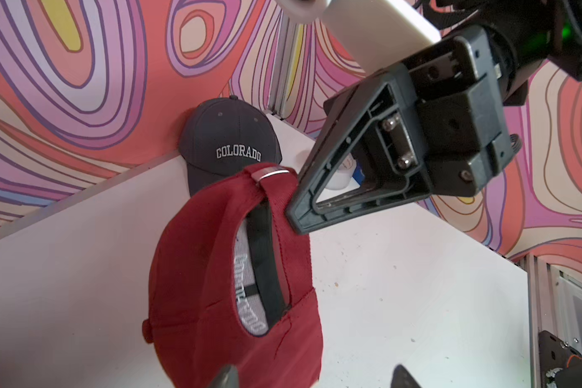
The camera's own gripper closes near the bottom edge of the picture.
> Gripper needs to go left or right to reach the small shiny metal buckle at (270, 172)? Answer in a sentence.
Relative to my fingers, the small shiny metal buckle at (270, 172) is on my left.
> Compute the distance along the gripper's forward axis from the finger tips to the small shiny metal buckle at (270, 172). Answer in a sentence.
In the gripper's forward direction, the gap from the tips to the small shiny metal buckle at (270, 172) measures 88 mm.
